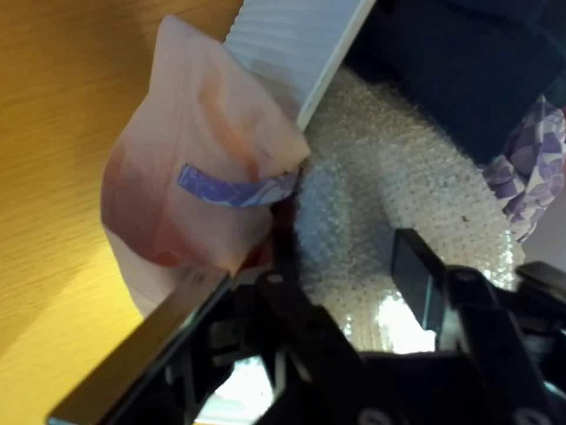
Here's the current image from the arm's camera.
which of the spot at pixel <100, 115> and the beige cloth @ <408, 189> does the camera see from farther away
The spot at pixel <100, 115> is deeper.
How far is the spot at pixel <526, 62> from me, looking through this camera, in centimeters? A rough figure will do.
Close to 18 centimeters.
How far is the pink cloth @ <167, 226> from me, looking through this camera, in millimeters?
It's 160 millimeters away.
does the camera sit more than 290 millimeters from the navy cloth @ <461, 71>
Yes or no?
no
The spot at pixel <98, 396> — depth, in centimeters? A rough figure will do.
The depth is 8 centimeters.
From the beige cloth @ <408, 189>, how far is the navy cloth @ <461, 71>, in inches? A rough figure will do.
Straight line: 2 inches.
